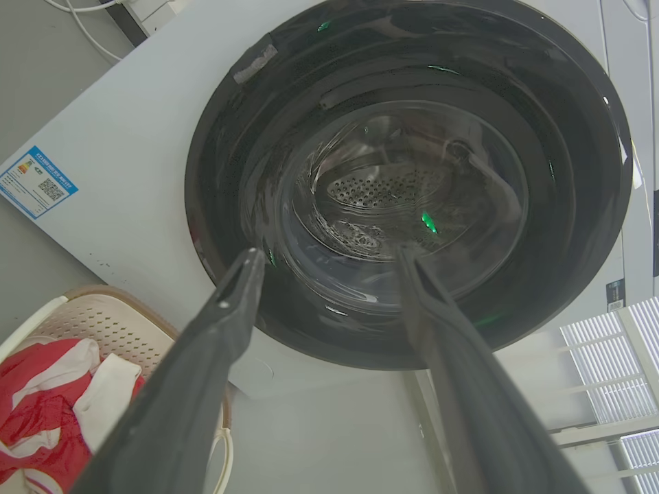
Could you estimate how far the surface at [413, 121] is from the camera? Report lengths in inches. Around 14.5 inches.
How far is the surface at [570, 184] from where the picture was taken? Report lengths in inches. Around 14.1 inches.
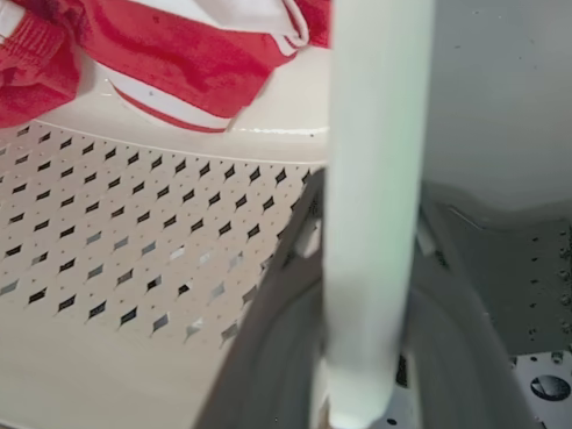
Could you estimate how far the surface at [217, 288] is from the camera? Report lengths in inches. Around 9.1 inches.
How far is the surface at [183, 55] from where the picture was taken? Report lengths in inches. Around 10.3 inches.
